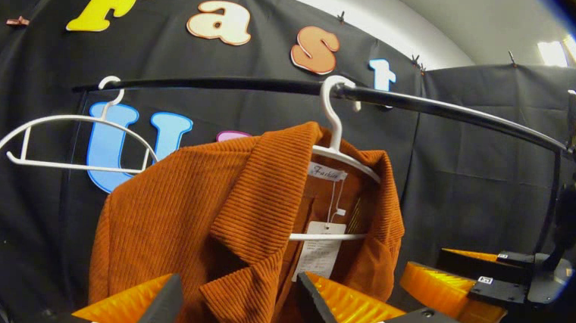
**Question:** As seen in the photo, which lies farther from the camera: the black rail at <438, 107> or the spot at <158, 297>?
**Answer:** the black rail at <438, 107>

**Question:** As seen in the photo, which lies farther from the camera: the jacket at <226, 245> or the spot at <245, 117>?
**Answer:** the spot at <245, 117>

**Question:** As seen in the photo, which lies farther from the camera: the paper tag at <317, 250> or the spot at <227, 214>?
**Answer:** the paper tag at <317, 250>

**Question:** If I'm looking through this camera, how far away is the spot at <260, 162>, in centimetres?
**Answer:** 19.1 cm

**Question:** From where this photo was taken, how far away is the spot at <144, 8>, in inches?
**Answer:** 23.8 in

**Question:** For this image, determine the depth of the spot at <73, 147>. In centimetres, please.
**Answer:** 36.2 cm

